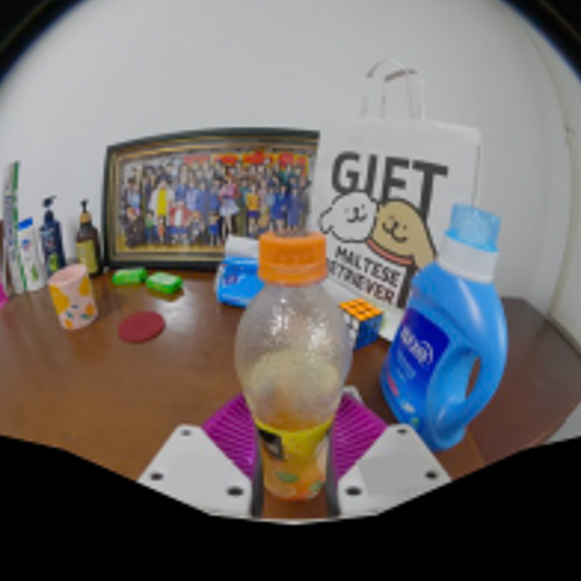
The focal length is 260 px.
From the spot at pixel [120, 327], how far is the spot at pixel [197, 102], in meters?
Answer: ~0.589 m.
What depth does the camera see the spot at pixel [197, 102] at, in meters?
Answer: ~0.521 m.
Is it the spot at pixel [99, 431] or the spot at pixel [262, 131] that's closer to the camera?
Answer: The spot at pixel [99, 431].
Which has the larger depth value, the spot at pixel [455, 232] or the spot at pixel [120, 327]?
Answer: The spot at pixel [120, 327].
Estimate the real-world distance between the spot at pixel [262, 131] and the spot at pixel [475, 108]. [meters]
Answer: ~0.706 m.
Can you tell how far the spot at pixel [265, 72] is from the camera, in meters?
Answer: ~0.495 m.
Based on this photo, what's the distance between the spot at pixel [99, 431] and the spot at pixel [265, 72], in meters?
Answer: ~0.807 m.
